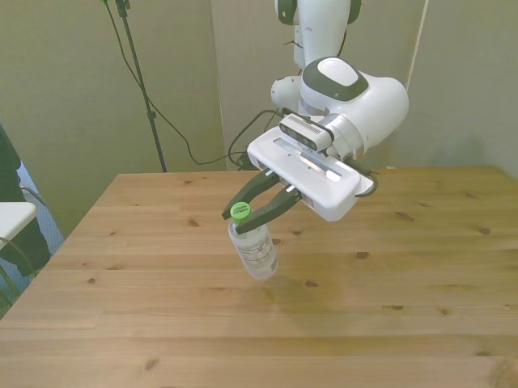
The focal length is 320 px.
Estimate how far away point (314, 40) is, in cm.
64.0
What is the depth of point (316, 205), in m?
0.421
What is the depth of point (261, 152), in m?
0.507
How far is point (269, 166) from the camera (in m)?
0.483
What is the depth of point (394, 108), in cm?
48.2
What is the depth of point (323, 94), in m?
0.494
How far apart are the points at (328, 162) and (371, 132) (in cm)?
8.7
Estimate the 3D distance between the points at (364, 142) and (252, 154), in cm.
17.3
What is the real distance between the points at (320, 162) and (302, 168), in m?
0.028
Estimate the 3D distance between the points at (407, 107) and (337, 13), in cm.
25.1
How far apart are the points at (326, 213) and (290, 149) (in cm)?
13.5
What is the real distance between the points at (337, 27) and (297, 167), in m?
0.347
